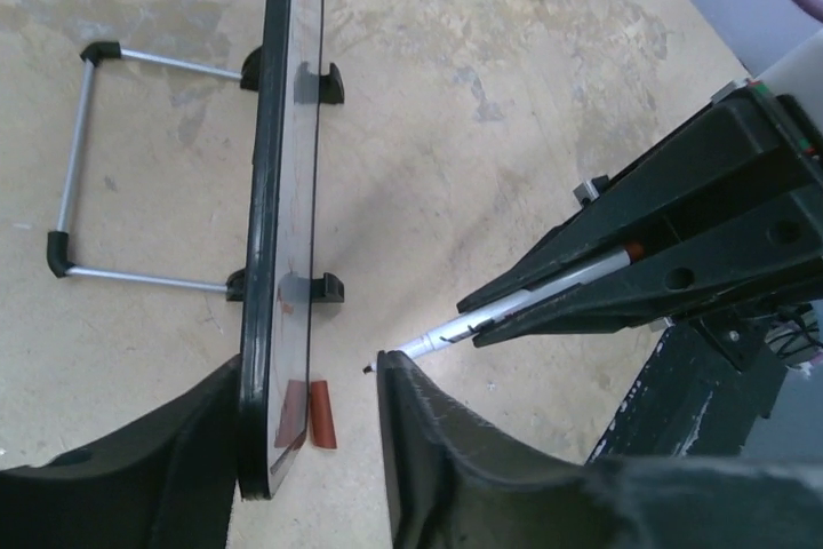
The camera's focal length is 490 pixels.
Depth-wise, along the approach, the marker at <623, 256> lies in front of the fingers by 5.5 centimetres.
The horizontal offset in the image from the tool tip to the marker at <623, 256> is 11.9 centimetres to the right.
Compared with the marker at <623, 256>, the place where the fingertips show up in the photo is lower.
